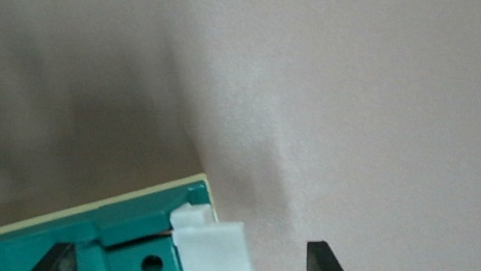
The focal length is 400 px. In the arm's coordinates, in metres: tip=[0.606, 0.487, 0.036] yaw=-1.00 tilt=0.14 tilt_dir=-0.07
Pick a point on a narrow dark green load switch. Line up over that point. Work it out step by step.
Narrow dark green load switch: pixel (157, 253)
Where the gripper would land: (191, 256)
Offset right in the picture ≈ -0.014 m
Offset up in the picture ≈ 0.002 m
Picture right, in the arm's axes = (cos(yaw), sin(yaw)) = (cos(-1.00), sin(-1.00)) = (0.540, -0.841)
Picture up, in the arm's axes = (-sin(yaw), cos(yaw)) = (0.841, 0.540)
Move = offset right * picture right + offset up * picture up = -0.014 * (0.540, -0.841) + 0.002 * (0.841, 0.540) = (-0.006, 0.013) m
New position = tip + move = (0.606, 0.487) + (-0.006, 0.013) = (0.600, 0.500) m
Distance to move = sqrt((-0.006)^2 + 0.013^2) = 0.014 m
Lined up to begin with (within 0.02 m)? 0.014 < 0.02, so yes
